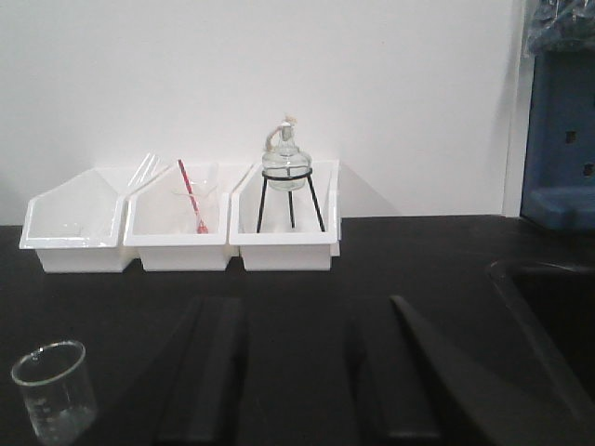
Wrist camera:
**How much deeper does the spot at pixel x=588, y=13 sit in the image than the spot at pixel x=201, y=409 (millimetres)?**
553mm

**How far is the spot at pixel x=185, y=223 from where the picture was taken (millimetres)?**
789mm

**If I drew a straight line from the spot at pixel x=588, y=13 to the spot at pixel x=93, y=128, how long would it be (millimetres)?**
820mm

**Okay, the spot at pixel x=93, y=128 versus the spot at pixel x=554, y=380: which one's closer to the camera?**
the spot at pixel x=554, y=380

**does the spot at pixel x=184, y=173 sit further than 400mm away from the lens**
yes

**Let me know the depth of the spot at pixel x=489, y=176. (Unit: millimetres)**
820mm

